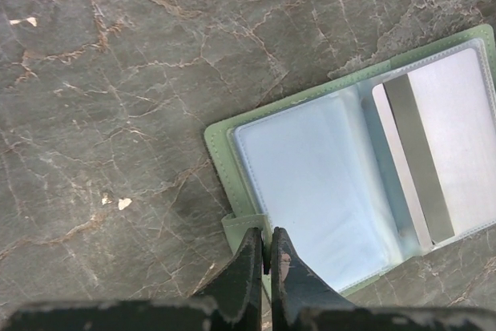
The straight-line distance between the gripper tips and the sage-green card holder at pixel 369,163 is 0.064 metres.
